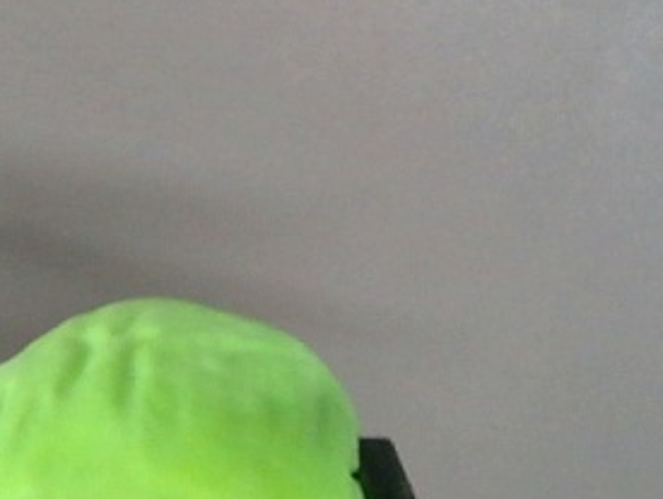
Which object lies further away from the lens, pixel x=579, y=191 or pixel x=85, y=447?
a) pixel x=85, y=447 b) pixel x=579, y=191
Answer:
b
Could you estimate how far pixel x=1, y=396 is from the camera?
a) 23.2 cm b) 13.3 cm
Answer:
b
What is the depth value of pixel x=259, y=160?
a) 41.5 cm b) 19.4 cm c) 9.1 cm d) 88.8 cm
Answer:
a
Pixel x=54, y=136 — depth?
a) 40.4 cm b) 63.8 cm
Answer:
a
